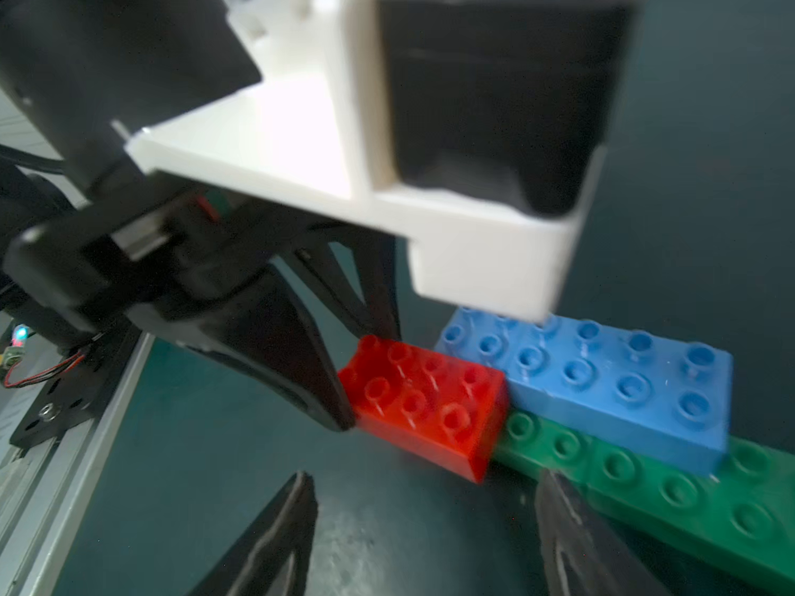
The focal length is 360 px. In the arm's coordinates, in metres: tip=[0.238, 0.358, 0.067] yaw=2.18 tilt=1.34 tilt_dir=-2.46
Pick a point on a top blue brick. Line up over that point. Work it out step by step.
Top blue brick: pixel (635, 387)
Spot straight below the gripper: (468, 567)
Error right in the picture ≈ 0.067 m
Error up in the picture ≈ 0.033 m
Picture right, in the arm's axes = (cos(yaw), sin(yaw)) = (cos(2.18), sin(2.18)) = (-0.572, 0.820)
Picture up, in the arm's axes = (-sin(yaw), cos(yaw)) = (-0.820, -0.572)
Move = error right × picture right + error up × picture up = 0.067 × (-0.572, 0.820) + 0.033 × (-0.820, -0.572) = (-0.065, 0.036) m
New position = tip + move = (0.238, 0.358) + (-0.065, 0.036) = (0.173, 0.394) m
Distance to move = √((-0.065)² + 0.036²) = 0.074 m
Lined up before the move (within 0.02 m)? 0.074 ≥ 0.02, so no
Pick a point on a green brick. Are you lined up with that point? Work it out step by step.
Green brick: pixel (773, 520)
Spot straight below the gripper: (468, 567)
Error right in the picture ≈ 0.090 m
Error up in the picture ≈ -0.001 m
Picture right, in the arm's axes = (cos(yaw), sin(yaw)) = (cos(2.18), sin(2.18)) = (-0.572, 0.820)
Picture up, in the arm's axes = (-sin(yaw), cos(yaw)) = (-0.820, -0.572)
Move = error right × picture right + error up × picture up = 0.090 × (-0.572, 0.820) + (-0.001) × (-0.820, -0.572) = (-0.051, 0.074) m
New position = tip + move = (0.238, 0.358) + (-0.051, 0.074) = (0.187, 0.432) m
Distance to move = √((-0.051)² + 0.074²) = 0.090 m
Lined up (within 0.02 m)? 0.090 ≥ 0.02, so no
